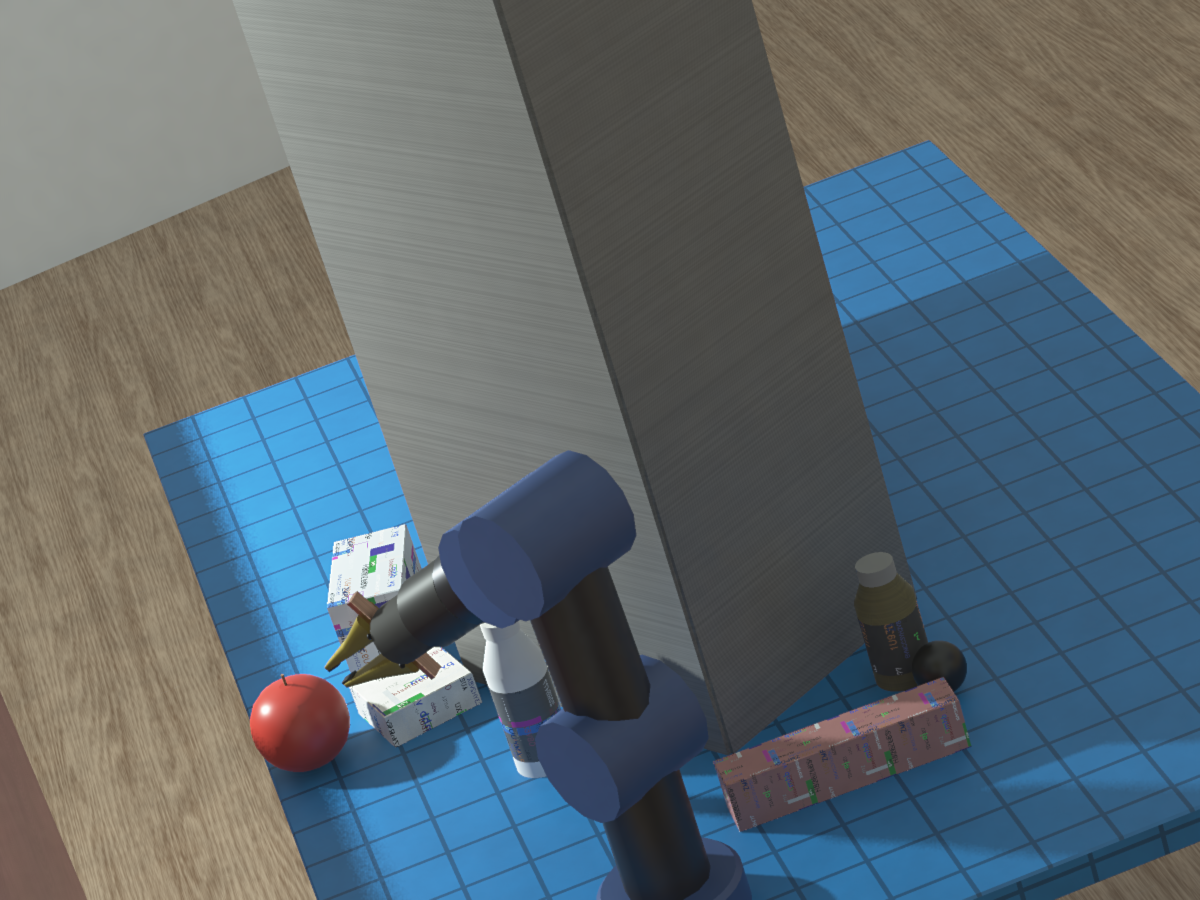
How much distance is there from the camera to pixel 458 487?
9.580ft

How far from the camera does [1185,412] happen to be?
3124 mm

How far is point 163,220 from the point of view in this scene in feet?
20.825

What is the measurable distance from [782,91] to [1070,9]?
0.494m

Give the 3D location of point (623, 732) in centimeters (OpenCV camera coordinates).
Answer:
(1.6, 19.8, 256.3)

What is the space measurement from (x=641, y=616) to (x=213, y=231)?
11.520 feet

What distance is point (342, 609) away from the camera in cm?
307.2

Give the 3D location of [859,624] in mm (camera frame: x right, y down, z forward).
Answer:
(202, 136, 2857)

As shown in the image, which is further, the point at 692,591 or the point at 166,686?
the point at 166,686

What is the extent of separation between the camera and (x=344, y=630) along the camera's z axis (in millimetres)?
3081

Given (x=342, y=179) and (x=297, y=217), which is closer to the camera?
(x=342, y=179)

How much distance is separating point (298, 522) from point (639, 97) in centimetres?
85.8

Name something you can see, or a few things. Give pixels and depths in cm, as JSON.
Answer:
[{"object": "ball", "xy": [939, 664], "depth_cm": 281.7}]

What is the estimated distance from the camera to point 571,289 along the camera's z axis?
2674 millimetres

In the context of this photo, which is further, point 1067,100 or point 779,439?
point 1067,100

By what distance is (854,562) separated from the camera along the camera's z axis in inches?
114.85

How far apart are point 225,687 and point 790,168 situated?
2212mm

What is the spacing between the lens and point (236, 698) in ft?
15.783
